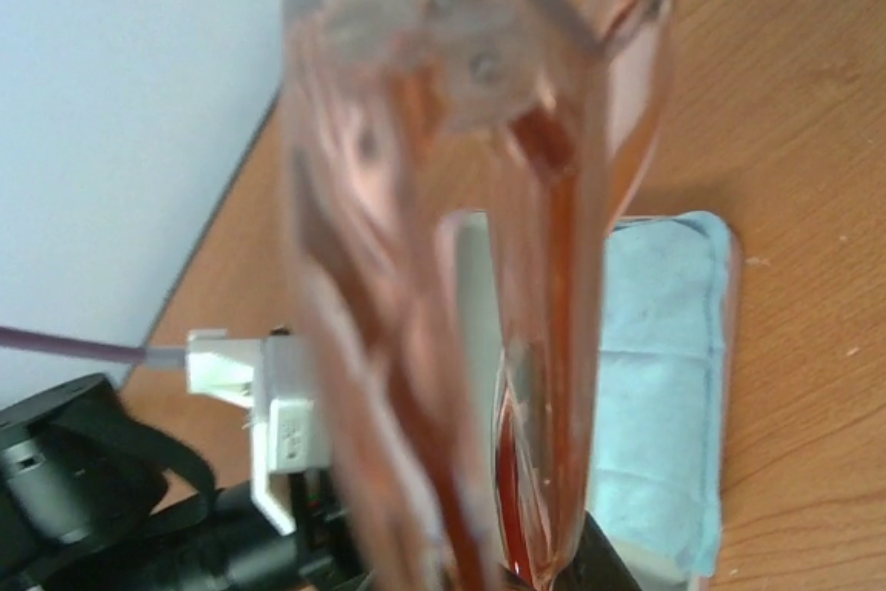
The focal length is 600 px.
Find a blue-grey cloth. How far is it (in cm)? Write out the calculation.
Position in the image: (654, 494)
Opposite edges: (653, 555), (666, 219)
Apparent size = √((666 - 653)² + (555 - 219)²) = 336 px
Real size ≈ 14.1 cm
Depth = focal length · real size / apparent size = 600 · 14.1 / 336 = 25.2 cm
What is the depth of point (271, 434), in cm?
22.5
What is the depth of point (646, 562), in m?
0.258
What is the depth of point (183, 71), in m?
0.436
